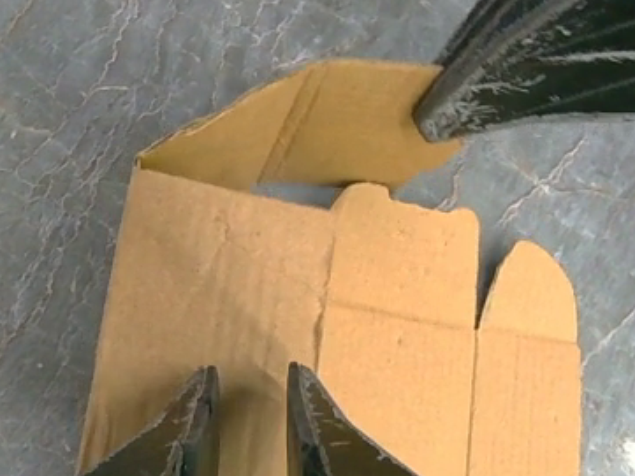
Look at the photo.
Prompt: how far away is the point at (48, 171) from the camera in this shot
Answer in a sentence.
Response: The point at (48, 171) sits 24.0 cm from the camera.

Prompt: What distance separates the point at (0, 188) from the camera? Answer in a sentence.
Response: In camera coordinates, the point at (0, 188) has a depth of 23.3 cm.

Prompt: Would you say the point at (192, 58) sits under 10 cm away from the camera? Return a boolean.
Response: false

